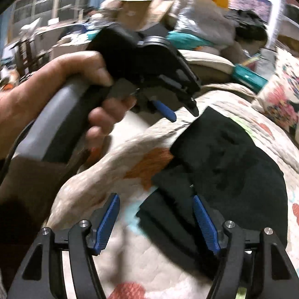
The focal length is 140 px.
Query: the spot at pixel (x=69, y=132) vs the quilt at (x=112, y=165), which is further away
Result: The quilt at (x=112, y=165).
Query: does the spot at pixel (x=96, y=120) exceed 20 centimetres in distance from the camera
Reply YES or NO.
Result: NO.
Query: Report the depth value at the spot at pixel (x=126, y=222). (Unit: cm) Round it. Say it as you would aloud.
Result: Fourteen centimetres.
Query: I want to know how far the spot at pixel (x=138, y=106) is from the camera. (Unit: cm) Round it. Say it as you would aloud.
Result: Twenty-two centimetres.
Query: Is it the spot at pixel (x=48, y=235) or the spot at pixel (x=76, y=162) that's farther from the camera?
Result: The spot at pixel (x=76, y=162).
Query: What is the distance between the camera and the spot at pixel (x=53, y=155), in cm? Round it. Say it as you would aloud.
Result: Seven centimetres.
